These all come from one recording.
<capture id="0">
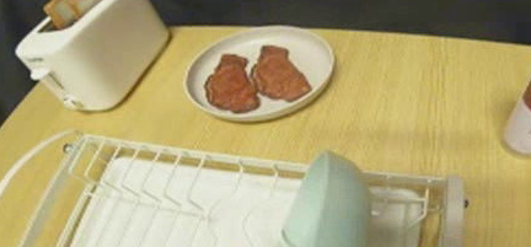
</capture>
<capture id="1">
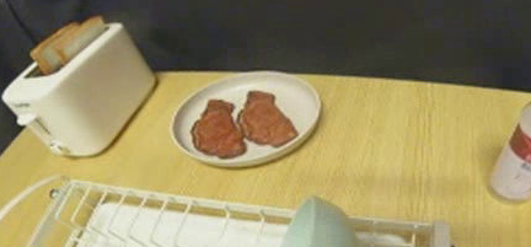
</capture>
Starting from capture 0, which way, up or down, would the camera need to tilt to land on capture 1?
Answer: up
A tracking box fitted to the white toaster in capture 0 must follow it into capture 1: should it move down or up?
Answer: down
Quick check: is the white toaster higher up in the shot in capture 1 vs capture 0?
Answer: no
